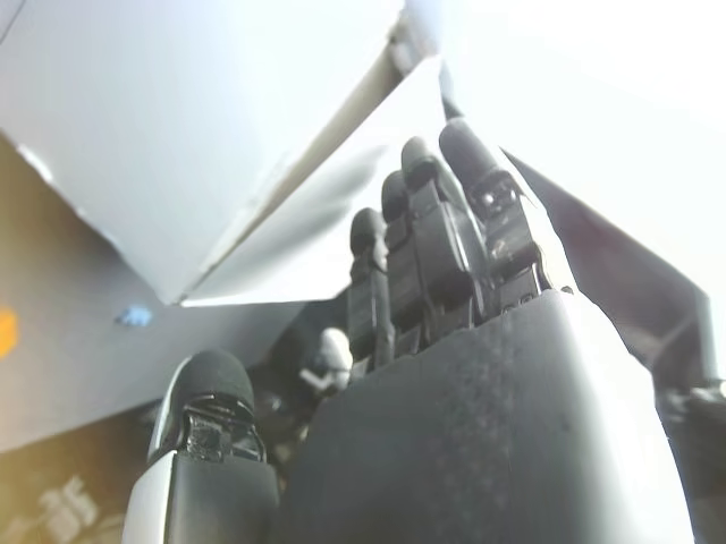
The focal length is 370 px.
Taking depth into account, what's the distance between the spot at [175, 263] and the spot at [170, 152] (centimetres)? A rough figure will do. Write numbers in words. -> five centimetres
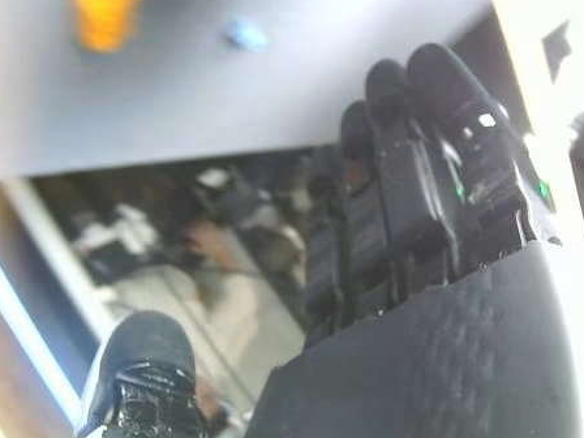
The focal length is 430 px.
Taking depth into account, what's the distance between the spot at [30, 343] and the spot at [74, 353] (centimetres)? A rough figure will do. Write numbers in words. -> five centimetres
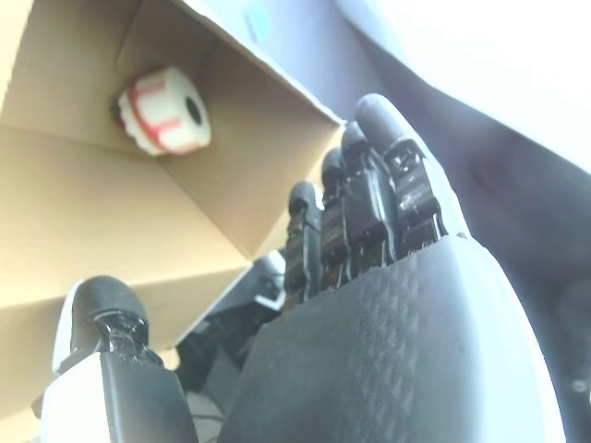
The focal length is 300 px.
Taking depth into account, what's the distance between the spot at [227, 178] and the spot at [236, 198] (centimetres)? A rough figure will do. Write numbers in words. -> two centimetres
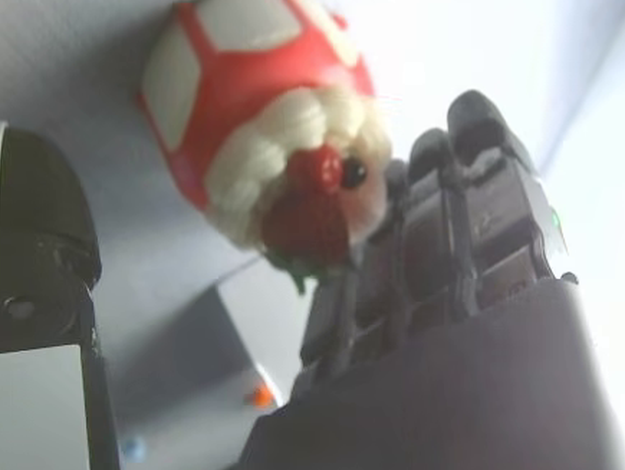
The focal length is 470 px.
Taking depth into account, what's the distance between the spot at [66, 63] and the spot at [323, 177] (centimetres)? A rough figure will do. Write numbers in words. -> seven centimetres
